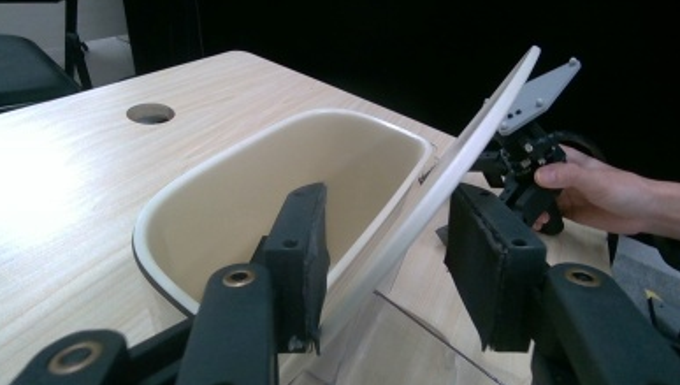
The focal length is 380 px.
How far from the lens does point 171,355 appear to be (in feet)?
0.214

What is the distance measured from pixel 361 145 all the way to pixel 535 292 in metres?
0.169

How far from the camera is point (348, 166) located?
237 mm

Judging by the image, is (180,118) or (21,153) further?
(180,118)

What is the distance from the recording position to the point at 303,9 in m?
1.134

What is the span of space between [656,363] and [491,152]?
351 millimetres

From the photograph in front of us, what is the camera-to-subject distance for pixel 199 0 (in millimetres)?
1351

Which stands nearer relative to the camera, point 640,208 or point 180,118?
point 640,208

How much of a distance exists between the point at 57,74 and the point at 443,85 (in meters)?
0.963

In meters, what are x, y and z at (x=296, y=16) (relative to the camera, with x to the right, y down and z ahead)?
(-0.134, -0.539, 1.161)

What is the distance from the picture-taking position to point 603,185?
1.017 feet

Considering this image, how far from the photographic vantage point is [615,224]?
34.7 centimetres

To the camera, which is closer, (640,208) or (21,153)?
(640,208)

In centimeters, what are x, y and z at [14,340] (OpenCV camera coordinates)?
(-18.9, 8.6, 22.6)

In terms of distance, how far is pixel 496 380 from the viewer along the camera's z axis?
26.0 centimetres

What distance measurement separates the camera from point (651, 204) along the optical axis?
1.044 ft

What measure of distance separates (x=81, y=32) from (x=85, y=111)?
1539mm

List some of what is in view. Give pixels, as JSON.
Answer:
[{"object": "clear box", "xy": [401, 355]}]
